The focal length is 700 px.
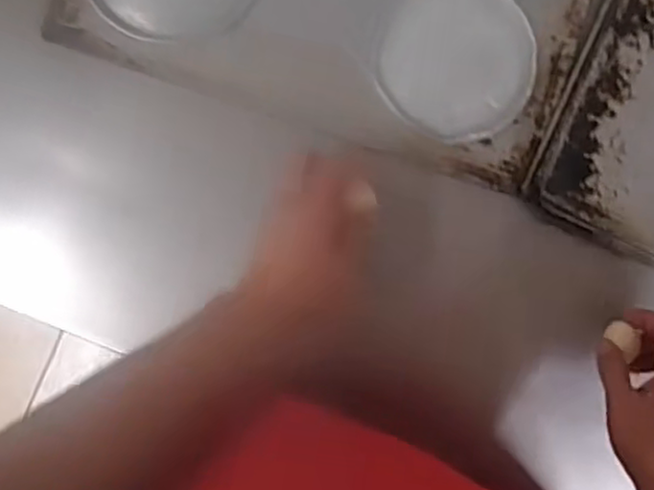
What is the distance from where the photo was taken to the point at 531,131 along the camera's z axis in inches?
24.78

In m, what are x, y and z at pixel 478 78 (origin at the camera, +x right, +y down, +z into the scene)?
(0.139, -0.153, 0.625)

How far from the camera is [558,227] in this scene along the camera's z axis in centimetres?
61.4

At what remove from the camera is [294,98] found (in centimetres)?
64.0

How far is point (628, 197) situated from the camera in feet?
1.99

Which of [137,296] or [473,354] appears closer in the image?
[473,354]

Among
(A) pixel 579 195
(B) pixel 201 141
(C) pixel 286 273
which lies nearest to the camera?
(C) pixel 286 273

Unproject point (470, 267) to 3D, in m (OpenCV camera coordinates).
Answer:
(0.131, 0.020, 0.626)

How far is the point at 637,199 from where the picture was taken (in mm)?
607

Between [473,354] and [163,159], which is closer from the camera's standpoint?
[473,354]

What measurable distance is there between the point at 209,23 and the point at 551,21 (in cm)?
31.3

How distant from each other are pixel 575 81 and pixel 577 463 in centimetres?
36.8

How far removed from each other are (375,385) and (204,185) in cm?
29.7

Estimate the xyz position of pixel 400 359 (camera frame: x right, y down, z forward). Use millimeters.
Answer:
(66, 99, 616)

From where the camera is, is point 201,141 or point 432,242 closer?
point 432,242

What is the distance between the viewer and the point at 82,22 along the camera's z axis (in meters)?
0.62

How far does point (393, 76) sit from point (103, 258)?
0.37 meters

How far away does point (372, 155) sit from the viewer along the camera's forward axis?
624 millimetres

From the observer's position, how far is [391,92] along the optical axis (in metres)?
0.63

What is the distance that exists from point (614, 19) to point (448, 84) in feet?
0.52

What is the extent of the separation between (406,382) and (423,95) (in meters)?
0.26

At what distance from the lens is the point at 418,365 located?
2.024 feet

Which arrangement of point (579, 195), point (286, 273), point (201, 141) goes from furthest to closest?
point (201, 141), point (579, 195), point (286, 273)
